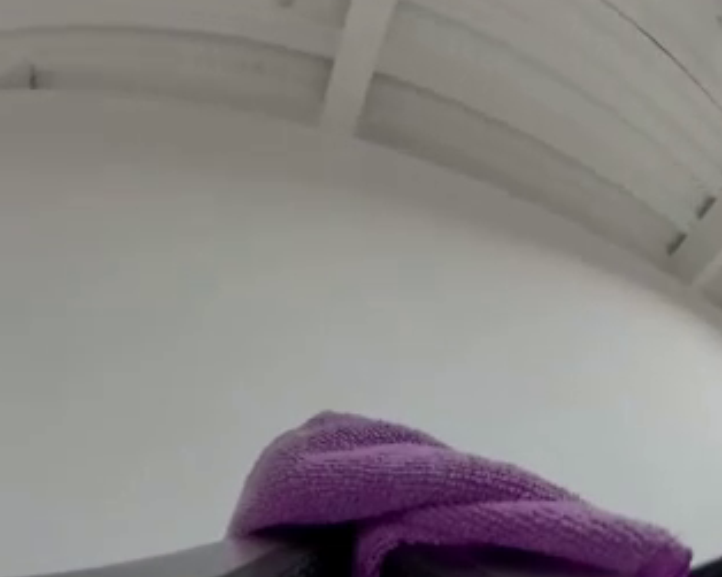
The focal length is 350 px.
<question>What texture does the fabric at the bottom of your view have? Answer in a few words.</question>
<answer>Ribbed and fuzzy, like terry</answer>
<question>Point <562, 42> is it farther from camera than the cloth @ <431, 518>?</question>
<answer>Yes.</answer>
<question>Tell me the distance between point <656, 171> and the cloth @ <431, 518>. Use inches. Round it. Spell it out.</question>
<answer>Sixty-eight inches.</answer>
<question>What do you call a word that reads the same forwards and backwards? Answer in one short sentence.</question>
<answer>It is called a palindrome.</answer>
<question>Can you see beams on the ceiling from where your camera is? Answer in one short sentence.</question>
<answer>Yes, there are beams on the ceiling.</answer>
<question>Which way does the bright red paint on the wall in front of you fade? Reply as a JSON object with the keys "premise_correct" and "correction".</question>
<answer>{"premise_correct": false, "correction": "The wall is not bright red; it is a plain pale grey or white."}</answer>
